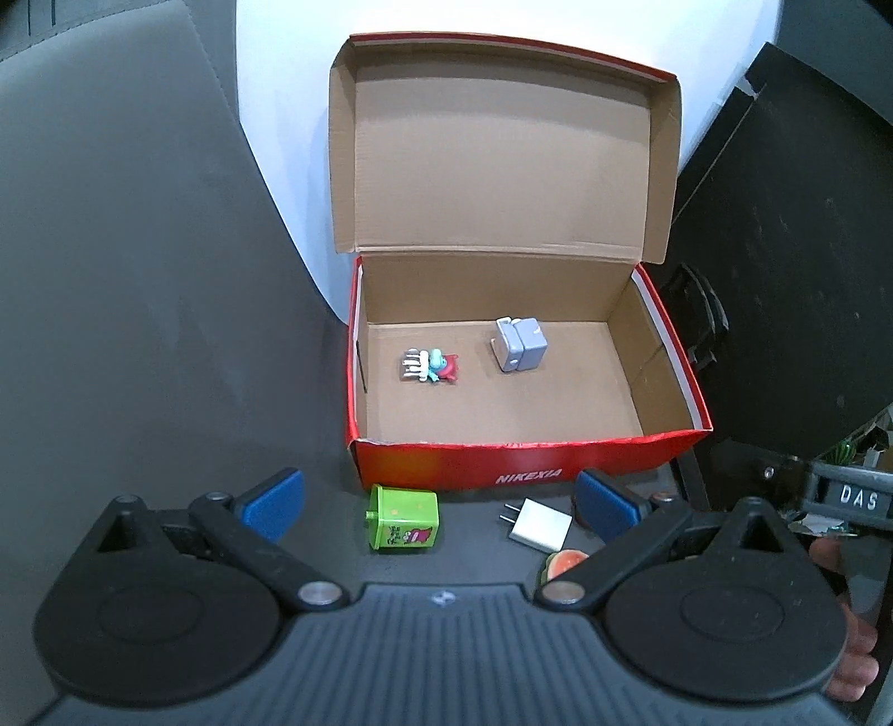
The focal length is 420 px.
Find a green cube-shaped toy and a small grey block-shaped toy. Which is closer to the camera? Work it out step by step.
Green cube-shaped toy: at (405, 519), depth ≈ 32.0 cm
Small grey block-shaped toy: at (515, 347), depth ≈ 43.5 cm
Depths: 32.0 < 43.5
Closer: green cube-shaped toy
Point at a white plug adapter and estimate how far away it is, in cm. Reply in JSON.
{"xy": [539, 524], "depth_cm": 36.0}
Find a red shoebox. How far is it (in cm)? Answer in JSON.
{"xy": [519, 463], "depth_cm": 33.8}
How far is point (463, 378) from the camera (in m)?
0.46
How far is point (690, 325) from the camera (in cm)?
41.3
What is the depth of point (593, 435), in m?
0.43
